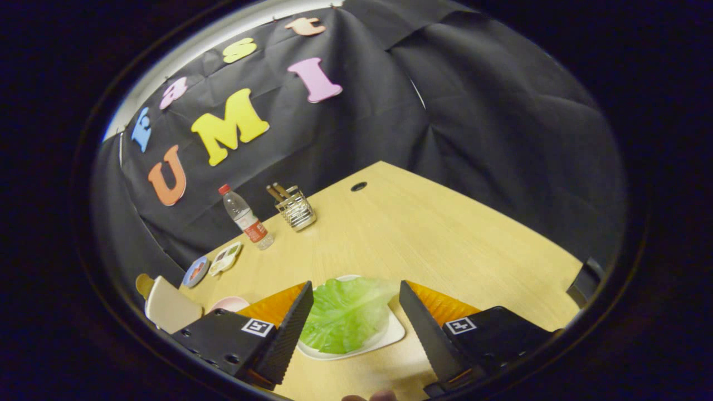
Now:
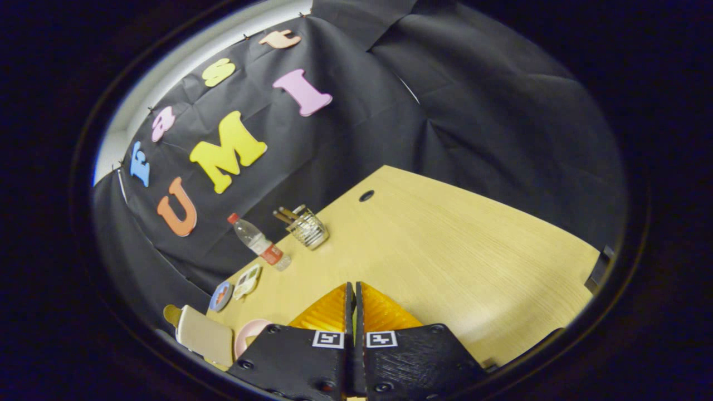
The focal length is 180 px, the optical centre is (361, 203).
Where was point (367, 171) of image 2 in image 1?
[362, 164]
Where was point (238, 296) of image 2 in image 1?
[214, 272]
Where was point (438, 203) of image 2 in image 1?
[427, 201]
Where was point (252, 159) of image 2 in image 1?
[252, 136]
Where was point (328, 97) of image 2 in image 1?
[339, 88]
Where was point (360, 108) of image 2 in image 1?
[368, 103]
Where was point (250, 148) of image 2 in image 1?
[252, 126]
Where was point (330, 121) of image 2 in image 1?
[335, 111]
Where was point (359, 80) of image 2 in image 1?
[372, 76]
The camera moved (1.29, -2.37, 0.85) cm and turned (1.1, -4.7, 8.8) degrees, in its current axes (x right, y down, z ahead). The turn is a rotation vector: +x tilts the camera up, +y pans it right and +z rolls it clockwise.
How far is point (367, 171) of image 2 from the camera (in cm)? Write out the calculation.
In image 1: (362, 164)
Lens distortion: too large to triangulate
Estimated depth ≈ 85.0 cm
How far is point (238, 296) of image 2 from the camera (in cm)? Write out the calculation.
In image 1: (214, 272)
Lens distortion: too large to triangulate
Estimated depth ≈ 42.1 cm
